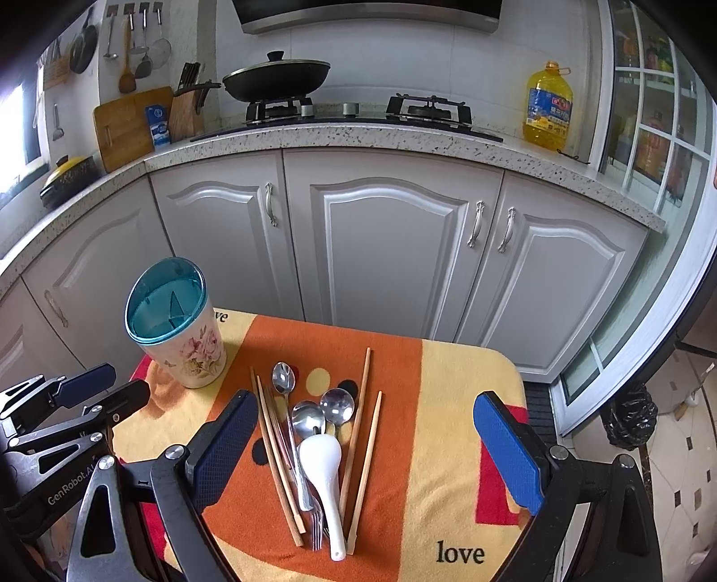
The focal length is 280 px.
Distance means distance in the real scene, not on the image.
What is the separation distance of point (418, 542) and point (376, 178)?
1.890 feet

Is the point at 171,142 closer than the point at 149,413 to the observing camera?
No

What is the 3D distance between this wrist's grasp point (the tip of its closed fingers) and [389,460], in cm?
19.1

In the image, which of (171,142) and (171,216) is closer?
(171,216)

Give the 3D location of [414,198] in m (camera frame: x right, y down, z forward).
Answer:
(0.106, -0.236, 0.507)

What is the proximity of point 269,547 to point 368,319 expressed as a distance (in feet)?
2.072

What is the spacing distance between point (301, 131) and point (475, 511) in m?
0.636

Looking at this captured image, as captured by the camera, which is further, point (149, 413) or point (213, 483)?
point (149, 413)

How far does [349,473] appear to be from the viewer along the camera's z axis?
0.255m

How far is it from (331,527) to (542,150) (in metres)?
0.871

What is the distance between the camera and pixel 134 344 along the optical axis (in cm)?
62.2

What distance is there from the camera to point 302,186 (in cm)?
52.9

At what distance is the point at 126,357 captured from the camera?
587 mm

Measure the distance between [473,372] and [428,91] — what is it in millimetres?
959

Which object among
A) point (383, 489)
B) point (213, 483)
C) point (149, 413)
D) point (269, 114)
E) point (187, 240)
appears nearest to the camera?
point (213, 483)

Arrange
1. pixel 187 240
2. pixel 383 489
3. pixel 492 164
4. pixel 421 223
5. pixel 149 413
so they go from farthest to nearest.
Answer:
pixel 187 240 > pixel 421 223 > pixel 492 164 > pixel 149 413 > pixel 383 489

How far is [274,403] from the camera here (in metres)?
0.323

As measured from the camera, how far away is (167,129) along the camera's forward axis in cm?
67.5

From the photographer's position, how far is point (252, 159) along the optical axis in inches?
19.38

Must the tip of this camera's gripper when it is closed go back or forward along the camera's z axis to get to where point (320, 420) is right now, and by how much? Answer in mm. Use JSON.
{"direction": "forward", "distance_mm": 172}

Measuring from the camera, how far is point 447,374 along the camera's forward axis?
35.6cm

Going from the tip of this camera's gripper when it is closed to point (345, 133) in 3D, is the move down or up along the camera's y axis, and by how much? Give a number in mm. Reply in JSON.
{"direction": "up", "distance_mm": 367}

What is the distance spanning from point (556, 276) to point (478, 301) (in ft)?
0.718

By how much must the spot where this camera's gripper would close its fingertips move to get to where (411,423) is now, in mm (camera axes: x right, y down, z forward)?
(59, 89, 177)

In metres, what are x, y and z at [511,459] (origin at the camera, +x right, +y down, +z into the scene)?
(0.051, 0.048, 0.074)

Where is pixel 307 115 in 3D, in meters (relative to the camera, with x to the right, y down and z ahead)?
(-0.122, -0.462, 0.498)

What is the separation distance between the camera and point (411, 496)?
0.244 m
